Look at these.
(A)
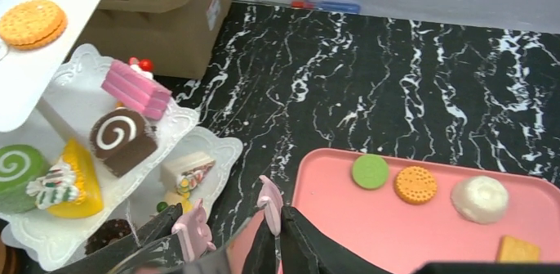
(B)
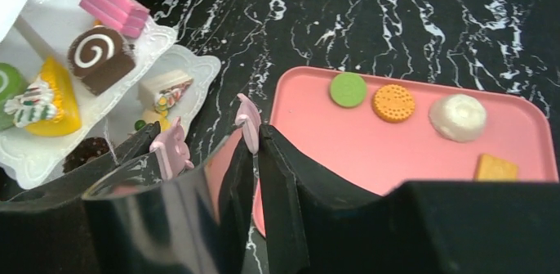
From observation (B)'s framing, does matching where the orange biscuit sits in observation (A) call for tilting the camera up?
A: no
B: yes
B
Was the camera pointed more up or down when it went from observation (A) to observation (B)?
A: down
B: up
A
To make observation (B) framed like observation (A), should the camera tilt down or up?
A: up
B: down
A
